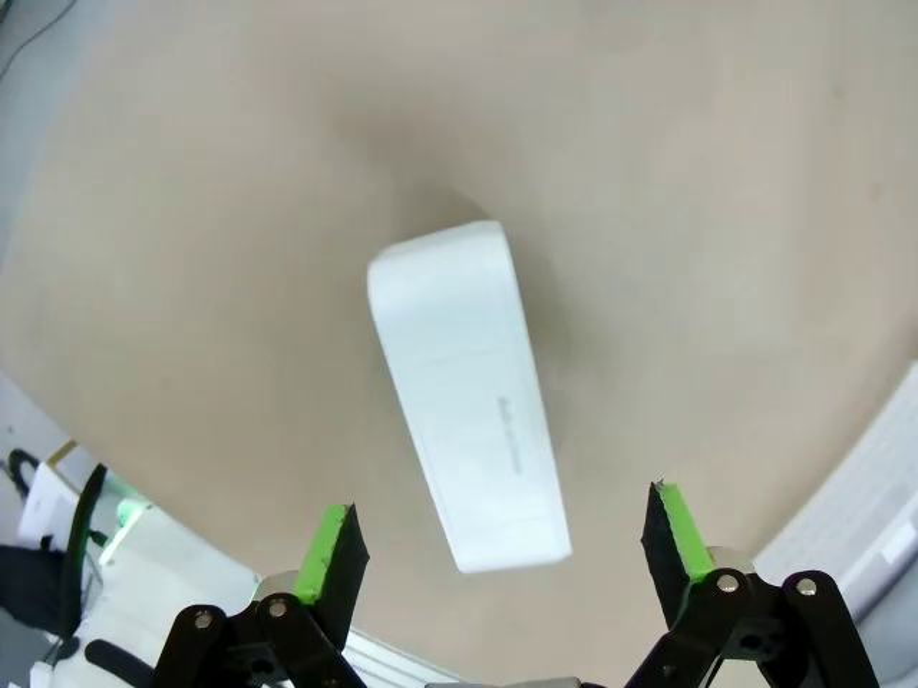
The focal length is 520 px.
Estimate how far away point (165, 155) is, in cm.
20.4
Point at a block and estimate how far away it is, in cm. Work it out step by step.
Location: (466, 387)
Edge pixels: (404, 416), (539, 387)
Span in the image = sqrt((539 - 404)^2 + (416 - 387)^2) = 138 px
Real span ≈ 4.6 cm
Distance from the camera = focal length * real span / span in the image = 520 * 4.6 / 138 = 17.3 cm
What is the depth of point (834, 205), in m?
0.217
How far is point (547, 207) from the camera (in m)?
0.219
